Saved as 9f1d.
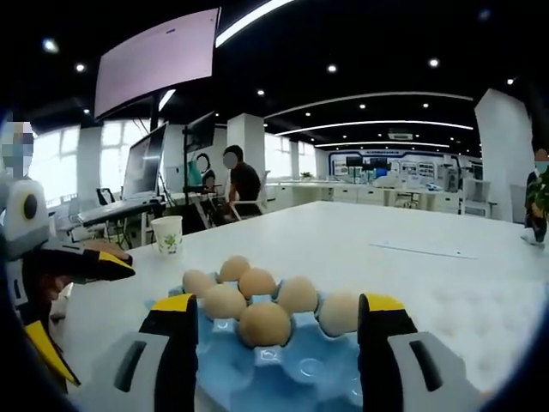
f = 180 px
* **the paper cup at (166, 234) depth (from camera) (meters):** 0.31
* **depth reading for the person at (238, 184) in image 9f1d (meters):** 1.99
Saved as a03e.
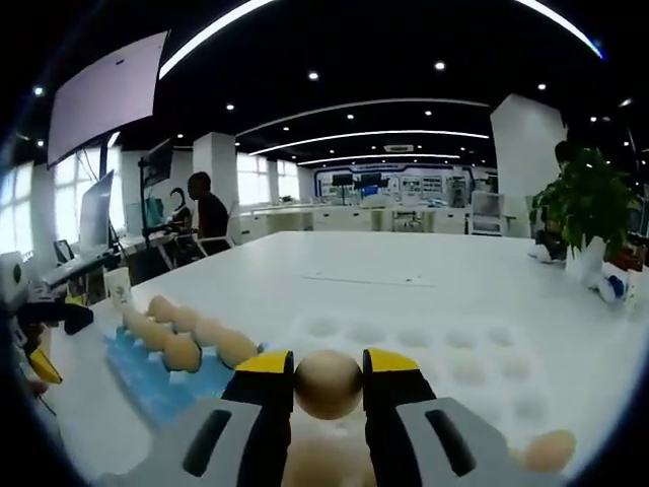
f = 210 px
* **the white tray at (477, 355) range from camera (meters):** 0.16
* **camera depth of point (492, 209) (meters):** 2.15
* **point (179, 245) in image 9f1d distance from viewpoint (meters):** 0.34
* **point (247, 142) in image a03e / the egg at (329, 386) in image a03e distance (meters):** 6.00
